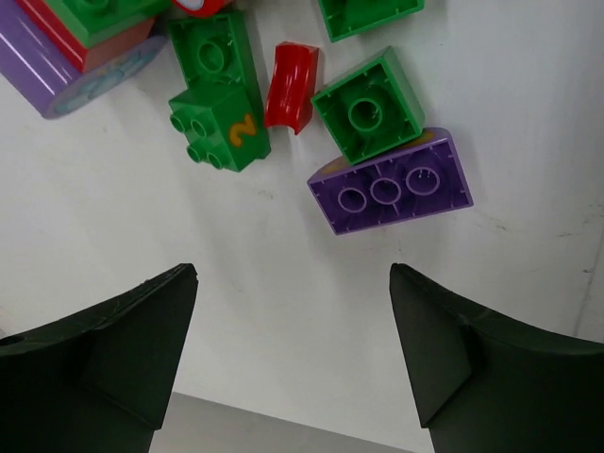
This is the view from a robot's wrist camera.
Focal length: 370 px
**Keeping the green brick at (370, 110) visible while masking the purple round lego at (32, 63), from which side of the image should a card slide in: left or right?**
left

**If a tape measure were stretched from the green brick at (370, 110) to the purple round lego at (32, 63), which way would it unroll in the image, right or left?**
left

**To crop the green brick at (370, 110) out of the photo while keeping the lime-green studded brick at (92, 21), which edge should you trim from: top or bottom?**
bottom

